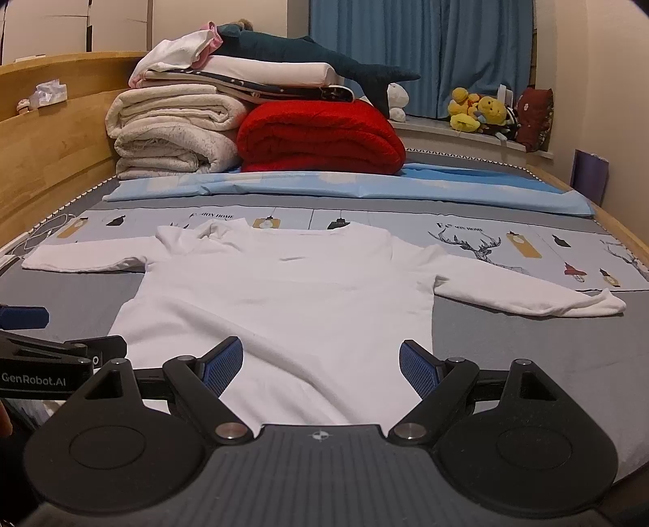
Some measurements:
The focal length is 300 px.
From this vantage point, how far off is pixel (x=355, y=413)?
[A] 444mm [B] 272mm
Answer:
B
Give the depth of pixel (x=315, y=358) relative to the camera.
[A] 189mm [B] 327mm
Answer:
B
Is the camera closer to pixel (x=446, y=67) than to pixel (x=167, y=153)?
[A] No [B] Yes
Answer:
A
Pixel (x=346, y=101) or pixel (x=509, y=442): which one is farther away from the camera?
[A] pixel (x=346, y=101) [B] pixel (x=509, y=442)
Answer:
A
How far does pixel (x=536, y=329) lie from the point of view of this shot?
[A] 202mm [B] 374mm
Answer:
B
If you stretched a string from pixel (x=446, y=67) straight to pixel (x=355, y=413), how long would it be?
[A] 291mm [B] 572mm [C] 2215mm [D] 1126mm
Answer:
C
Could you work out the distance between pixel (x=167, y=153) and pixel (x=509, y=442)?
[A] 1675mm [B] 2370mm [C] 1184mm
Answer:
C
